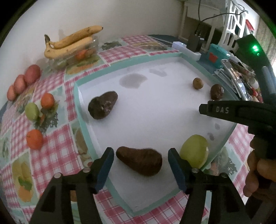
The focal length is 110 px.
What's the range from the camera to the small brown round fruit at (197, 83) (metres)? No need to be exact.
From the lens, the small brown round fruit at (197, 83) is about 0.20 m away.

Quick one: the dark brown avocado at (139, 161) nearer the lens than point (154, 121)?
yes

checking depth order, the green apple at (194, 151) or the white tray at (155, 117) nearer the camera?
For the green apple at (194, 151) versus the white tray at (155, 117), closer to the camera is the green apple.

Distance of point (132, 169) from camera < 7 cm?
no

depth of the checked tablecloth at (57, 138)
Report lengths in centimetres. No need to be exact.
The checked tablecloth at (57, 138) appears at a camera distance of 14 cm.

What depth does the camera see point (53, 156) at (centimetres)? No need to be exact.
From where the picture was taken, point (53, 156) is about 13 cm away.

